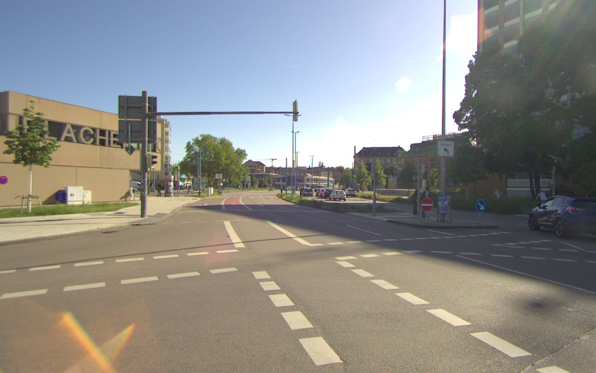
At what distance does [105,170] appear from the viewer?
28656mm

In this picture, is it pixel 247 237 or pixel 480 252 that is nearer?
pixel 480 252

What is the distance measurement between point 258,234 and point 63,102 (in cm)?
2405

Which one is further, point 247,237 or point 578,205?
point 578,205

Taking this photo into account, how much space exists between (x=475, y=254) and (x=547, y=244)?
3797mm

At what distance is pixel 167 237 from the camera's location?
923 centimetres

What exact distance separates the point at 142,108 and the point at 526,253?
1691 centimetres

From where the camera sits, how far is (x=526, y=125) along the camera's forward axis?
2870 centimetres

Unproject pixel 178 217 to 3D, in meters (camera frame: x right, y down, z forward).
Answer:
(-5.76, 1.42, 15.87)

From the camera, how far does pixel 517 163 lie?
1237 inches

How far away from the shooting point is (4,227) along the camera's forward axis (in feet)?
37.0

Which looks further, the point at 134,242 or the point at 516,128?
the point at 516,128

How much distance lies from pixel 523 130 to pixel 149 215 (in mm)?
30122

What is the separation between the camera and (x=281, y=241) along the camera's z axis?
9041mm

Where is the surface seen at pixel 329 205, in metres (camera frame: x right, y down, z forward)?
(2.40, 1.42, 25.42)

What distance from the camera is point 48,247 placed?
7894 millimetres

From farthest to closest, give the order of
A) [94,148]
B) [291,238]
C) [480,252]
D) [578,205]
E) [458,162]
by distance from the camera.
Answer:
[458,162]
[94,148]
[578,205]
[291,238]
[480,252]

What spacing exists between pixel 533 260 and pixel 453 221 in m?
7.57

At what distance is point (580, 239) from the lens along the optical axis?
11.4m

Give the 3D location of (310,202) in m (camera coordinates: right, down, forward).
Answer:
(1.16, 1.42, 30.86)

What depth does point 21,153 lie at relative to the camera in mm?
17009

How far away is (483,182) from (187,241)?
5175cm

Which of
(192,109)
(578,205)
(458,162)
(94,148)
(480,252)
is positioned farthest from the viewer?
(458,162)
